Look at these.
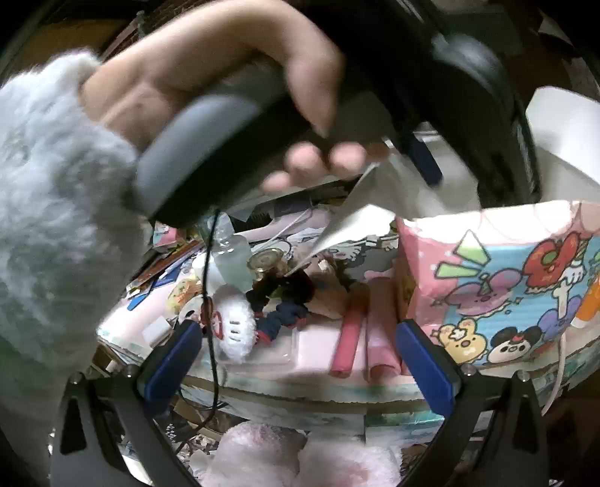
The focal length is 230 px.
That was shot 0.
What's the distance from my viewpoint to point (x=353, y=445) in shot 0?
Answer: 8.9 in.
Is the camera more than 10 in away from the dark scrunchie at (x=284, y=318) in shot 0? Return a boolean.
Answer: False
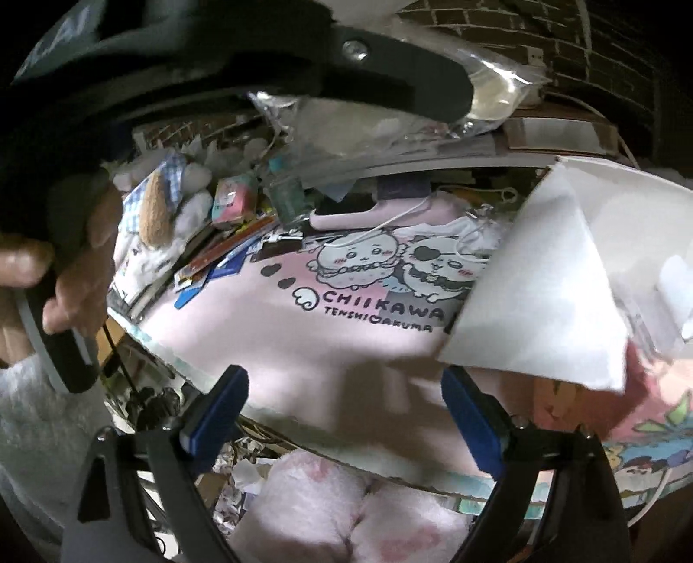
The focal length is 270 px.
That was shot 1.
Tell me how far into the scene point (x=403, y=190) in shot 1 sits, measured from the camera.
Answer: 13.4 in.
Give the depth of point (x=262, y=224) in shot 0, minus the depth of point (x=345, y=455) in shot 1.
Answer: 9.3 in.
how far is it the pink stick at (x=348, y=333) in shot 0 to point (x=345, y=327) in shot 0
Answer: 0.4 in.
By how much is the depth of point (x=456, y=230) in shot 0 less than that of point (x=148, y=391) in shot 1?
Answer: 39.7 in.
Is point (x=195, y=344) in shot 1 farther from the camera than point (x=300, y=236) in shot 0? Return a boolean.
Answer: False
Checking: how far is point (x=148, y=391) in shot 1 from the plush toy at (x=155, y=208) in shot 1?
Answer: 52.2 in.
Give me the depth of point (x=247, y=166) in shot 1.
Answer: 19.6 in.
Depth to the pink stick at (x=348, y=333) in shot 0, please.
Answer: 7.5 in.
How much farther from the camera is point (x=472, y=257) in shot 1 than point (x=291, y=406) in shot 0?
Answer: 4.2 in.
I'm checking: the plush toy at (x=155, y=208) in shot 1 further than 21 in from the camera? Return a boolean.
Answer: False
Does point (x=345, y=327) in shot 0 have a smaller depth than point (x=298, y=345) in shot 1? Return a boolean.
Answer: True
